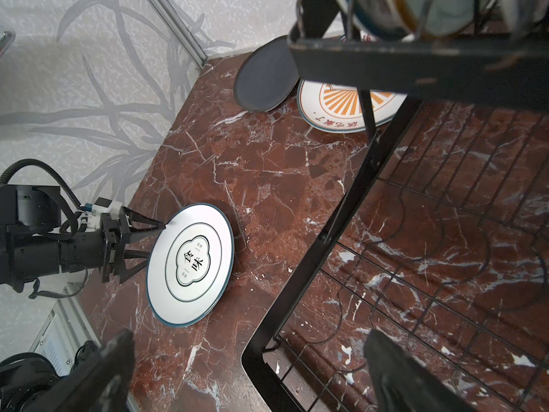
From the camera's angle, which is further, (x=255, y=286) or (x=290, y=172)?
(x=290, y=172)

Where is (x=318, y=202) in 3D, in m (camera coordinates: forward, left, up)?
(0.352, -0.062, 0.005)

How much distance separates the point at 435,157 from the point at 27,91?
0.746 meters

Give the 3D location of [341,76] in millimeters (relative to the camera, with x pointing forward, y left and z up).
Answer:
(101, -27, 51)

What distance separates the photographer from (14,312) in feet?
1.608

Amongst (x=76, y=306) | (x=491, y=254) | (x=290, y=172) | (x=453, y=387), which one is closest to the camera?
(x=453, y=387)

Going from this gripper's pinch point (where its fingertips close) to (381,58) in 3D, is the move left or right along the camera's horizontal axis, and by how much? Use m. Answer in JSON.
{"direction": "right", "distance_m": 0.049}

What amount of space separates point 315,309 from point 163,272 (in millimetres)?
282

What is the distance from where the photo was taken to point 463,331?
241 mm

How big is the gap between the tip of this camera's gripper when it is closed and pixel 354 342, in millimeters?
222

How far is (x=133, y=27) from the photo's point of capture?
561mm

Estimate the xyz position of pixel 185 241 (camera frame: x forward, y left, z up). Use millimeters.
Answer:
(422, 170, -64)

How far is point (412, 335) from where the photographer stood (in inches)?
9.27

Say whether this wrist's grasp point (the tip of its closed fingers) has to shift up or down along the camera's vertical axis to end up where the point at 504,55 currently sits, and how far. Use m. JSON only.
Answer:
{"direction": "up", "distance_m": 0.087}

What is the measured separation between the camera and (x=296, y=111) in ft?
1.440

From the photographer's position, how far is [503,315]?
23.6 centimetres

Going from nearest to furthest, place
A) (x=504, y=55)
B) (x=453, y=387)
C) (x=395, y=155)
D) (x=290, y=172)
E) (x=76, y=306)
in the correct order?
(x=504, y=55), (x=453, y=387), (x=395, y=155), (x=290, y=172), (x=76, y=306)

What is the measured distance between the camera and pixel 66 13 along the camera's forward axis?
0.454 metres

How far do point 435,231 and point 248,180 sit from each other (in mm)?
278

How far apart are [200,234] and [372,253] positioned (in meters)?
0.282

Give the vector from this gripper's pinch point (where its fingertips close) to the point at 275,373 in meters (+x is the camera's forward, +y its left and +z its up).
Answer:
(0.173, -0.012, -0.128)

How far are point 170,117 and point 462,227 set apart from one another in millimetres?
734

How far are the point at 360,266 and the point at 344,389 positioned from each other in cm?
12.5

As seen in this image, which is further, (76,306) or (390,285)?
(76,306)

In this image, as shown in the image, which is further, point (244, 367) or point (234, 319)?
point (234, 319)

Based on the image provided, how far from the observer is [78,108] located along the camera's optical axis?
507 millimetres

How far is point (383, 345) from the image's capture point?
86 millimetres
